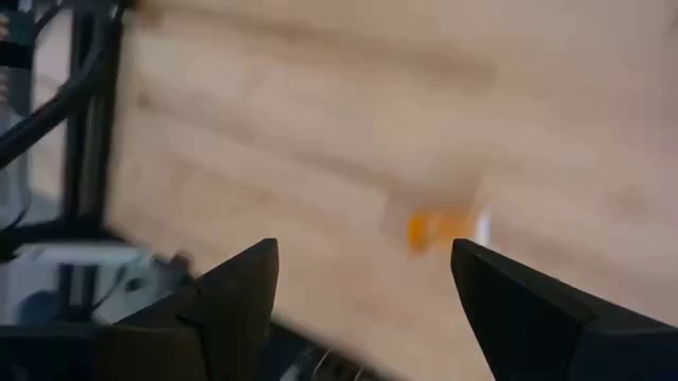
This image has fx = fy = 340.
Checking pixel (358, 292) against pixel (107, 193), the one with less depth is pixel (358, 292).
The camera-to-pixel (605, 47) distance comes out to 27.1 centimeters.
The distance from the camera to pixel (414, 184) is 34.4 centimeters.
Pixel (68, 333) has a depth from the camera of 3.4 centimeters.
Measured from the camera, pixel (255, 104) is 40.0 centimeters away.
